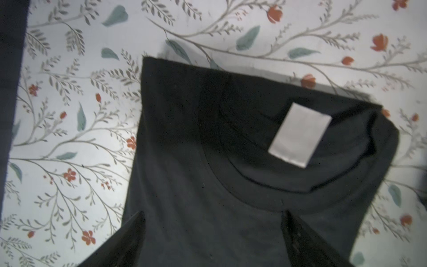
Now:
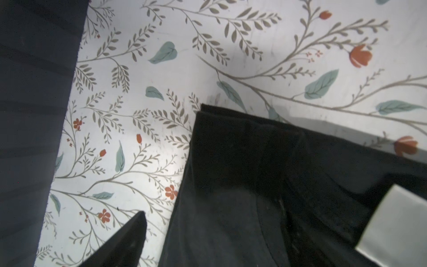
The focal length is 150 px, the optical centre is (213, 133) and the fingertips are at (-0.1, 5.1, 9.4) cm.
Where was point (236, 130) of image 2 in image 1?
[177, 72]
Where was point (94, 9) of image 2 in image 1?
out of view
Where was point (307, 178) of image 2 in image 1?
[236, 108]
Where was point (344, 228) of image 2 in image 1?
[261, 140]
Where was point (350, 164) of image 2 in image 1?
[266, 95]
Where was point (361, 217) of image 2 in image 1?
[273, 131]
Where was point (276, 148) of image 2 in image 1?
[211, 86]
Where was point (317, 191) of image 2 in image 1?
[243, 116]
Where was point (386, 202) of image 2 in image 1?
[288, 116]
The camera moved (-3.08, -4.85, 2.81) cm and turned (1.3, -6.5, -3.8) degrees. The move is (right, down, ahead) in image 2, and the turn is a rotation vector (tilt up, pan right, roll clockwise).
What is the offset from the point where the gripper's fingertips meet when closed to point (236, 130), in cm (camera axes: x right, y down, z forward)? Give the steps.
In image 1: (177, 72)
Lens distortion: small, but non-square pixels can throw off triangulation
Depth ≈ 11.6 cm
Right of the camera = (x - centre x) · depth / focal length = (236 - 213) · 11.6 / 150 = 1.8 cm
Down from the camera = (y - centre y) · depth / focal length = (130 - 133) · 11.6 / 150 = -0.2 cm
From the fingertips = (right, down, depth) - fingertips = (1.8, -0.2, 11.6) - (-0.1, 5.1, 9.4) = (1.9, -5.3, 2.2) cm
Is that point where the fingertips would close? no
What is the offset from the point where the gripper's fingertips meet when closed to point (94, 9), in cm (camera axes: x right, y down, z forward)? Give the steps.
In image 1: out of view, so can't triangulate
Depth ≈ 17.1 cm
Right of the camera ≈ -13.7 cm
Down from the camera ≈ -13.3 cm
From the fingertips = (right, down, depth) - fingertips = (-13.7, -13.3, 17.1) - (-0.1, 5.1, 9.4) = (-13.6, -18.4, 7.7) cm
Is that point where the fingertips would close? no
